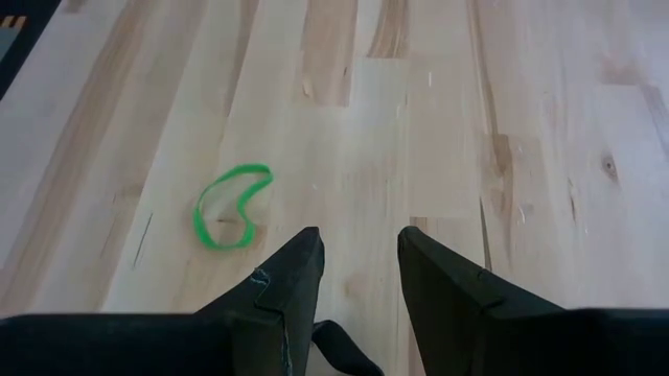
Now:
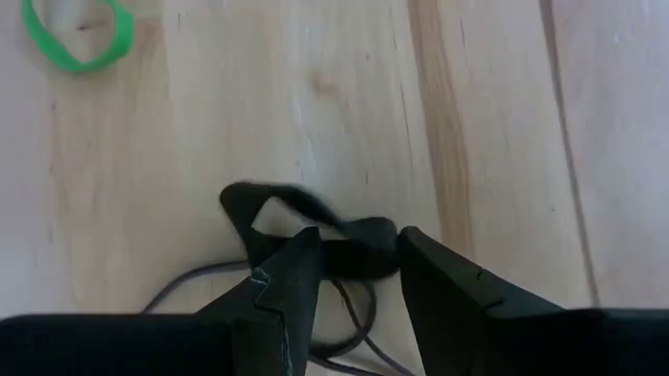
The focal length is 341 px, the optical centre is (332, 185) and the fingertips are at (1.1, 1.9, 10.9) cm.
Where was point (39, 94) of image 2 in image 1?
[182, 253]
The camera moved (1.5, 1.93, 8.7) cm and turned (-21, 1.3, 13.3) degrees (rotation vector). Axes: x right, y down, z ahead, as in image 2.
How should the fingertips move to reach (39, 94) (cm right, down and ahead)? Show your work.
Match in image 1: (182, 253)
Lens distortion: small
With the camera's turn undone = (182, 253) rotated by (21, -1.3, -13.3) degrees = (181, 161)
Shift in x = 181 - 39 = 142 px
Pixels from centre = 181 - 332 = -151 px
Depth = (focal length × move right - pixels from centre × move ahead) / shift = (341 × 1.5 - (-151) × 8.7) / 142 = (511.5 - (-1313.7)) / 142 = 1825.2 / 142 = 12.9 cm
Right of the camera ≈ -11.3 cm
Down from the camera ≈ -3.5 cm
Offset = (right, down, depth) - fingertips = (-11.3, -3.5, 12.9) - (1.1, 1.9, 10.9) = (-12.4, -5.4, 2.0) cm
Between the fingers? no
